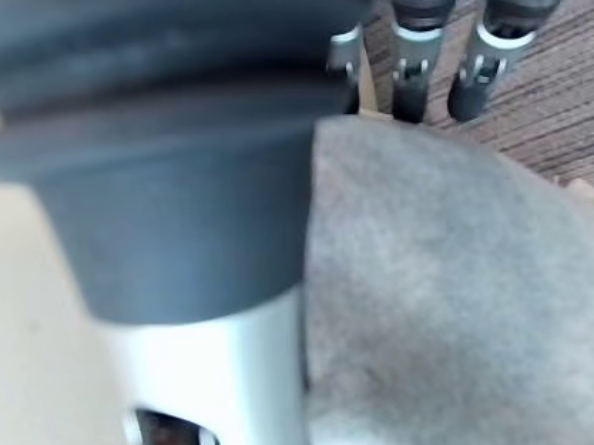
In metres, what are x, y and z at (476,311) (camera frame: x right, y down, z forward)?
(0.041, 0.020, 0.094)

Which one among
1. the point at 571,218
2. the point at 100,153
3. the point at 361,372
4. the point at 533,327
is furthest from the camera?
the point at 571,218

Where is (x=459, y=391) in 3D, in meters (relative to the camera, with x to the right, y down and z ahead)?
(0.032, 0.033, 0.082)

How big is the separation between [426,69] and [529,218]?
6.3 centimetres

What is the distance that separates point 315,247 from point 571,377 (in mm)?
69

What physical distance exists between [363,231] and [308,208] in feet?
0.112

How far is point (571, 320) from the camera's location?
0.353ft

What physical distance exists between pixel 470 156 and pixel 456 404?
7.7cm

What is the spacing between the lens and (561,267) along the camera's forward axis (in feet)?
0.386

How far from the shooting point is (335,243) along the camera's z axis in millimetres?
89

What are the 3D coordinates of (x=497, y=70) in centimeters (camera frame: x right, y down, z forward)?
(6.7, -5.1, 13.6)

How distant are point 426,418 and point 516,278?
0.049 metres

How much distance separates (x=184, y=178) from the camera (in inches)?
1.90

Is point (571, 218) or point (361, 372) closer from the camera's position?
point (361, 372)

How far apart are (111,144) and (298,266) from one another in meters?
0.028

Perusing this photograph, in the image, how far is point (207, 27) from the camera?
0.149 ft

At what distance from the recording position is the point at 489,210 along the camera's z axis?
11.3 centimetres

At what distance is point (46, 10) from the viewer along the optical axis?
0.042 m

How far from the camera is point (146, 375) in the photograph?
5.7cm

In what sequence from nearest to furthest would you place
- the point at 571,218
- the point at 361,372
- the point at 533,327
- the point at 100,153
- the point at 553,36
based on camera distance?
the point at 100,153 → the point at 361,372 → the point at 533,327 → the point at 571,218 → the point at 553,36

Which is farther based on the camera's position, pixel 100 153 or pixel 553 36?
pixel 553 36

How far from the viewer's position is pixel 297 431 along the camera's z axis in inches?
2.60
